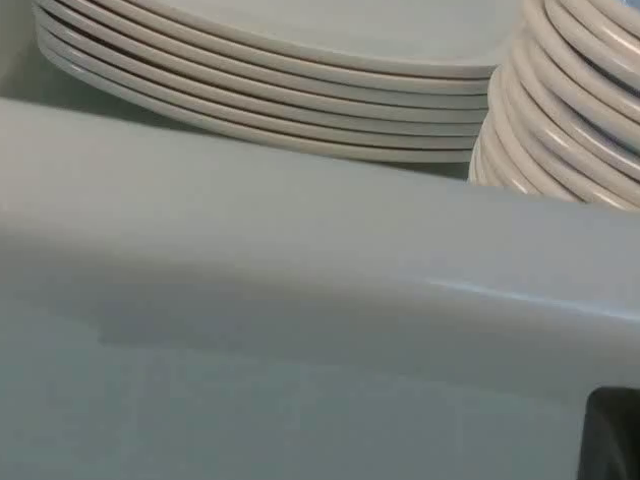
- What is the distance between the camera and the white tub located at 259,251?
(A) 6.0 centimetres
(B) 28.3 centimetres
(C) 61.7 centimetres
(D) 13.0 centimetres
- D
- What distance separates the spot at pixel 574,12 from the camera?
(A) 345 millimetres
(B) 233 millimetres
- B
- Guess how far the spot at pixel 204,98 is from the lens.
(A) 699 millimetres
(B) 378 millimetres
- B
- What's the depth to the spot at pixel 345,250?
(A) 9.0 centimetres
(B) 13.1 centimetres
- B
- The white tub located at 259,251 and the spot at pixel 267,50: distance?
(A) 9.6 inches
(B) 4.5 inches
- A
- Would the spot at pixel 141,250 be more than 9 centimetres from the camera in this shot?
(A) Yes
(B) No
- A
